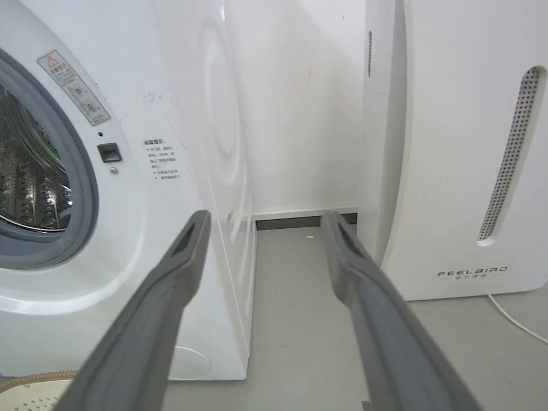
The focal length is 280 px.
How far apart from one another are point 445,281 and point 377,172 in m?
0.287

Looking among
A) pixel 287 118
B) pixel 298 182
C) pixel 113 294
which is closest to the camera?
pixel 113 294

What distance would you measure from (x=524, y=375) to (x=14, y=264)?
0.887 meters

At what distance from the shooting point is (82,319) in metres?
0.435

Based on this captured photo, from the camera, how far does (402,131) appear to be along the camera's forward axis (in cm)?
47.7

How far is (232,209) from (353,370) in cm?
39.1

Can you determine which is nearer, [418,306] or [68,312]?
[68,312]

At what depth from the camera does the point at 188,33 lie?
0.318 m

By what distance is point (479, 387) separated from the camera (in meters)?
0.499

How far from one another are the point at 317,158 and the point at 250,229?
293 mm

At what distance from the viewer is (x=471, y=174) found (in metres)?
0.471

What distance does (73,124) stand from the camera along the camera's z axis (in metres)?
0.299

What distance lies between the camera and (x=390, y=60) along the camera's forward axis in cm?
43.2

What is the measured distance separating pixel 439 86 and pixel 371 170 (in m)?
0.215

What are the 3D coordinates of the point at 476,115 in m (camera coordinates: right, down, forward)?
(0.300, -0.134, 0.420)

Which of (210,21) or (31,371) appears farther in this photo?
(31,371)

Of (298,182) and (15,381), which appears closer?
(15,381)

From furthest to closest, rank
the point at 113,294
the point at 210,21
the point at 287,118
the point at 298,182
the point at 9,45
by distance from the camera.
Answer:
the point at 298,182, the point at 287,118, the point at 210,21, the point at 113,294, the point at 9,45

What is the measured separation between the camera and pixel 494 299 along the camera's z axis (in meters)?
0.644

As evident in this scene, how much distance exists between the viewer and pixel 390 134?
0.488 meters

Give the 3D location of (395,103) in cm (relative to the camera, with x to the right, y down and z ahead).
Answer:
(19.5, -16.5, 45.8)

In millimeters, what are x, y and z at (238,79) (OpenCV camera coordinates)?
(-96, -338, 742)

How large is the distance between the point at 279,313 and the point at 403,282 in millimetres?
290
